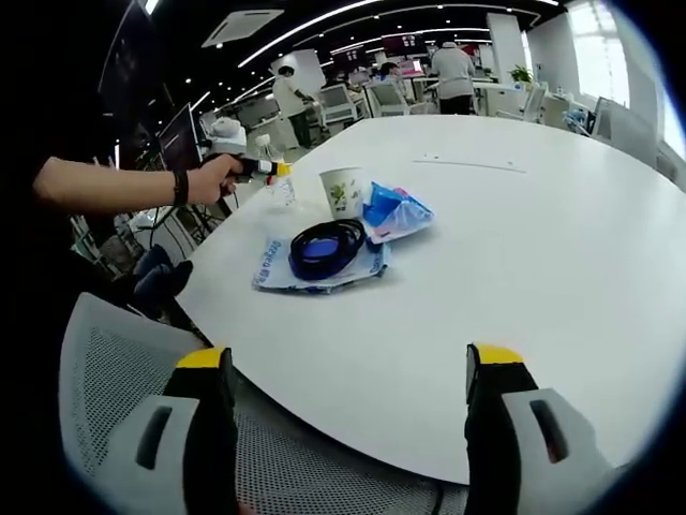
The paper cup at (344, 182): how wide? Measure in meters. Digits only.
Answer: 0.061
